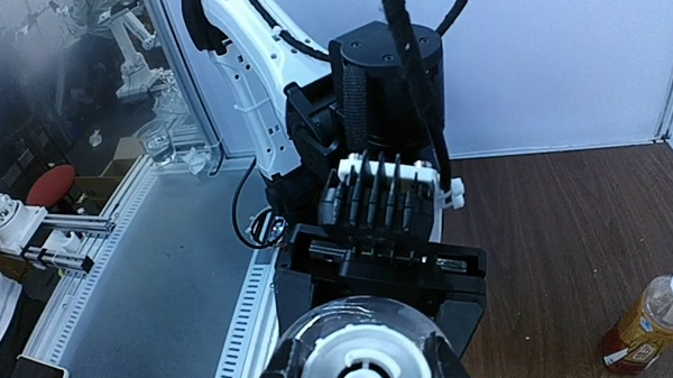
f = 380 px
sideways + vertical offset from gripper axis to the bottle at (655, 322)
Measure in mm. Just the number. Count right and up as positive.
297, -175
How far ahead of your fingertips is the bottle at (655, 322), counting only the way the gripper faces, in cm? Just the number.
12.0
